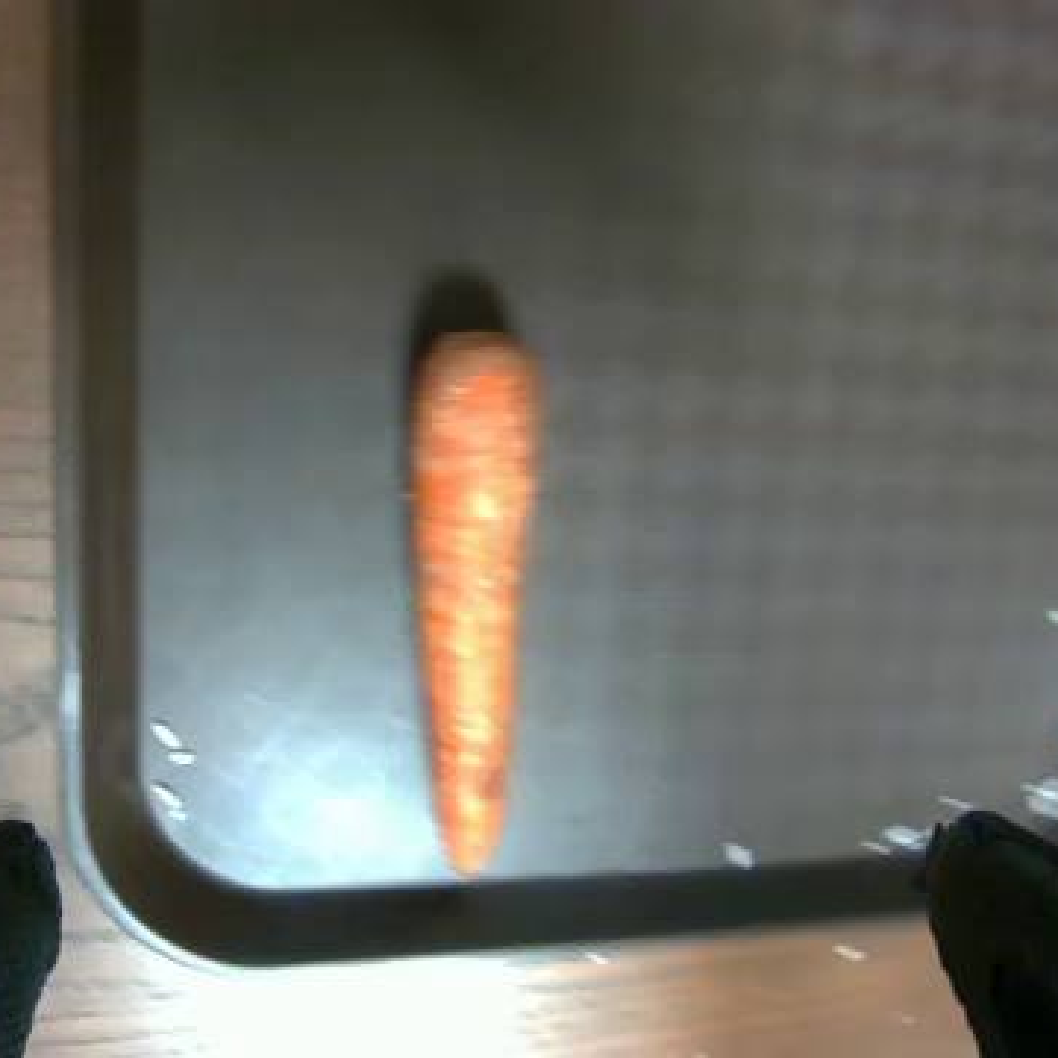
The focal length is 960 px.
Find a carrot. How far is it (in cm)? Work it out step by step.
Pixel: (474, 398)
Edge pixels: (418, 600), (518, 603)
Apparent size = √((518 - 418)² + (603 - 600)²) = 100 px
Physical size ≈ 2.2 cm
Depth = focal length · physical size / apparent size = 960 · 2.2 / 100 = 21.1 cm
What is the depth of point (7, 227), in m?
0.19
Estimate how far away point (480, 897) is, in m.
0.24
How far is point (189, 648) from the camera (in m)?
0.22
